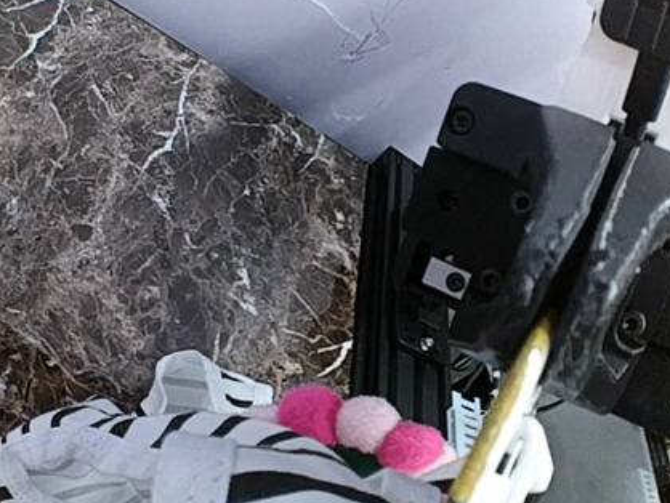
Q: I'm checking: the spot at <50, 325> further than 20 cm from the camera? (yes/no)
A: Yes.
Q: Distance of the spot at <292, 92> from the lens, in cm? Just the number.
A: 66.8
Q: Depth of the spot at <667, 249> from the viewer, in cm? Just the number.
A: 11.4
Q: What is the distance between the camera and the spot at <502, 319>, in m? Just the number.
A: 0.069
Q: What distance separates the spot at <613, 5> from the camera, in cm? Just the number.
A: 11.8
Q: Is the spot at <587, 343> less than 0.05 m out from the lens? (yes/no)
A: No.
